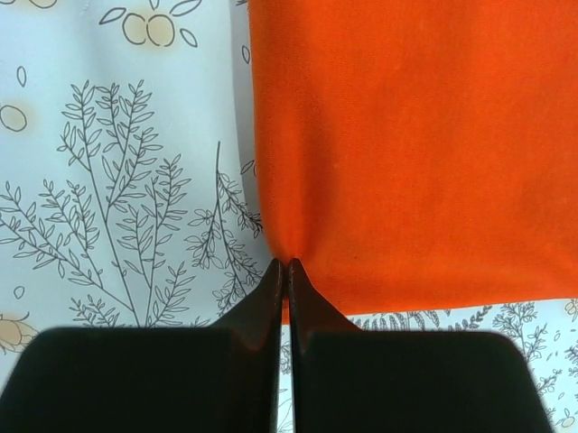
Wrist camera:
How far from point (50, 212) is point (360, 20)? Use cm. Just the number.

13.2

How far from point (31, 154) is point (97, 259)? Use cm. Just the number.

4.5

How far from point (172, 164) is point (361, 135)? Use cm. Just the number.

7.2

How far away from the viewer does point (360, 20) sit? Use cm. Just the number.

11.9

